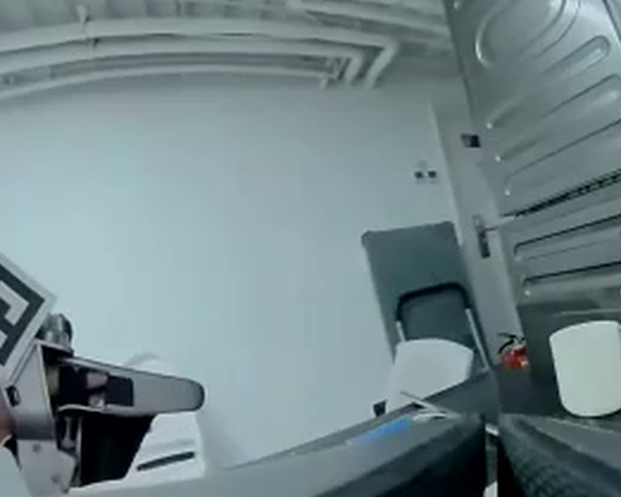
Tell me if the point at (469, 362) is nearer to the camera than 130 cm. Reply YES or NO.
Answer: YES
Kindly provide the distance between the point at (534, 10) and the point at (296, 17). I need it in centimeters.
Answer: approx. 185.9 cm
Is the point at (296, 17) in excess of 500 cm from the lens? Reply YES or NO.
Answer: NO
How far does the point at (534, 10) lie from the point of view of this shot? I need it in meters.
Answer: approx. 0.638 m
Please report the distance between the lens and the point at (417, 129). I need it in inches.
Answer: approx. 103.6 in
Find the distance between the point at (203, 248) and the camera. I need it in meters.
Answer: approx. 2.211 m
